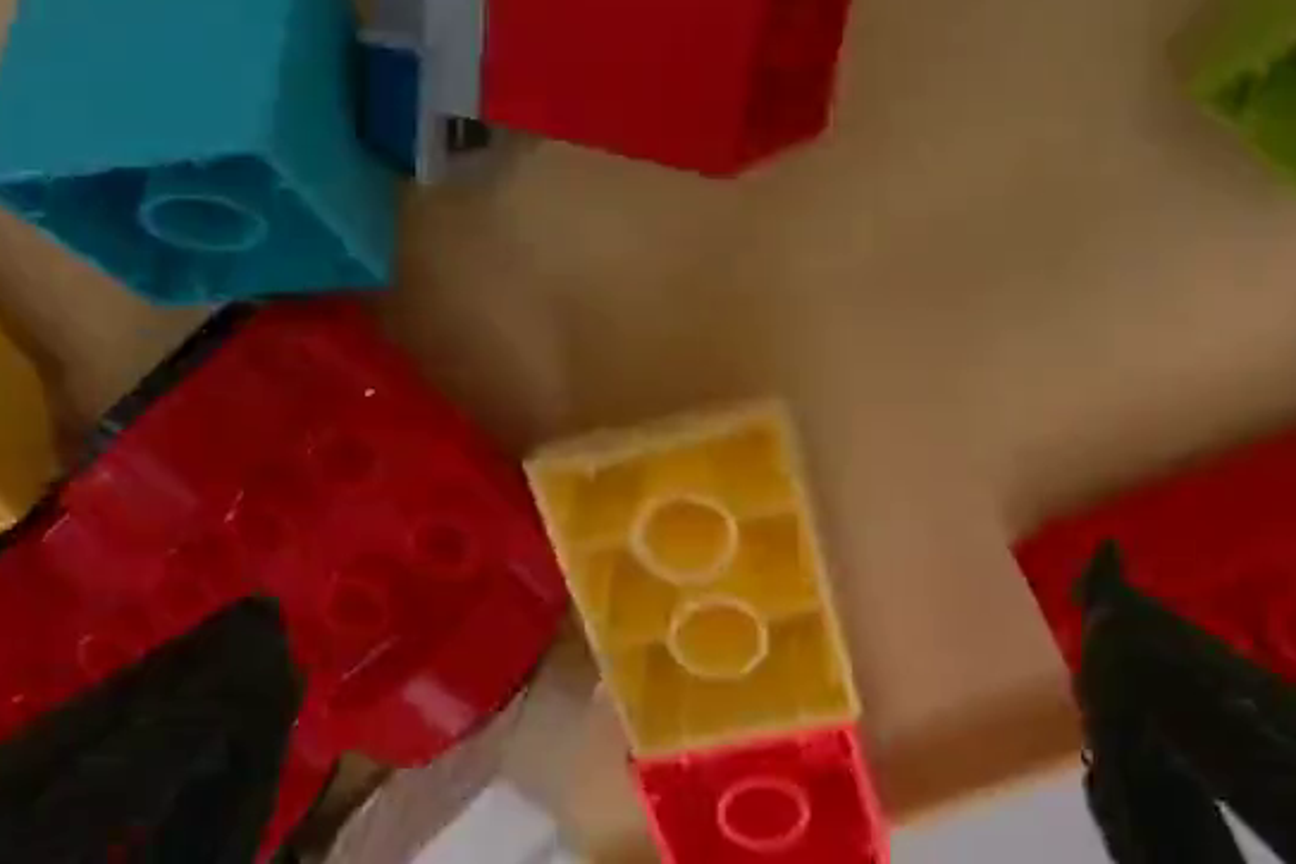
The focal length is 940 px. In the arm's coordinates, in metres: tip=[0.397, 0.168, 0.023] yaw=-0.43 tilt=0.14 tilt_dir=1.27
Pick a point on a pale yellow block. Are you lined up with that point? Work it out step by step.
Pale yellow block: at (679, 519)
Spot straight below the gripper: (689, 522)
Offset right in the image: about -0.001 m
Offset up in the image: about 0.000 m
Image right, in the arm's axes = (cos(yaw), sin(yaw)) = (cos(-0.43), sin(-0.43)) = (0.909, -0.417)
Image up, in the arm's axes = (-sin(yaw), cos(yaw)) = (0.417, 0.909)
Move = offset right * image right + offset up * image up = -0.001 * (0.909, -0.417) + 0.000 * (0.417, 0.909) = (-0.001, 0.000) m
Goal = tip + move = (0.397, 0.168) + (-0.001, 0.000) = (0.396, 0.168) m
Length of the move = sqrt((-0.001)^2 + 0.000^2) = 0.001 m
Lined up (within 0.02 m)? 0.001 < 0.02, so yes
